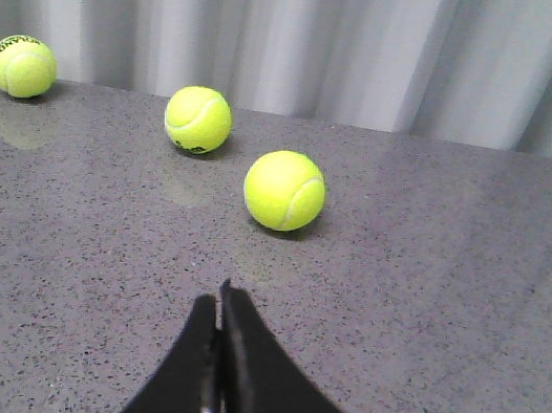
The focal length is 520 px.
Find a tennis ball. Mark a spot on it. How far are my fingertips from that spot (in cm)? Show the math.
Where the fingertips would meet: at (226, 330), depth ≈ 11.7 cm
Tennis ball: at (21, 62), depth ≈ 53.8 cm
Ahead = object depth - fingertip depth = 53.8 - 11.7 = 42.1 cm
Right of the fingertips ≈ -20.1 cm
Down from the fingertips ≈ -16.3 cm
Distance = √(ahead² + right² + down²) = √(42.1² + (-20.1)² + (-16.3)²) = 49.4 cm
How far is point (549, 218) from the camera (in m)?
0.52
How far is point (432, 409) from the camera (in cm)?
30.7
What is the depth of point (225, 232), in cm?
42.3
